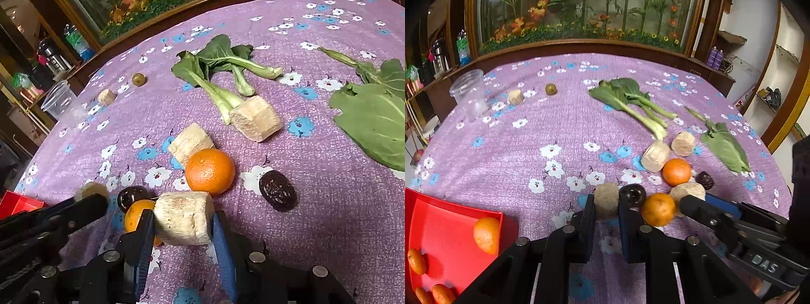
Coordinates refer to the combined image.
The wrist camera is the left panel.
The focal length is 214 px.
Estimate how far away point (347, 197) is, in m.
0.101
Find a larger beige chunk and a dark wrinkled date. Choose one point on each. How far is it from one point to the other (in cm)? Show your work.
Larger beige chunk: at (185, 218), depth ≈ 11.4 cm
Dark wrinkled date: at (278, 190), depth ≈ 11.4 cm
Difference across the image ≈ 5.6 cm
Depth difference = 11.4 − 11.4 = 0.0 cm
Total distance = √(difference across the image² + depth difference²) = √(5.6² + 0.0²) = 5.6 cm
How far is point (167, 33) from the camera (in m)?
0.496
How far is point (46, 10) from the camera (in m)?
1.057
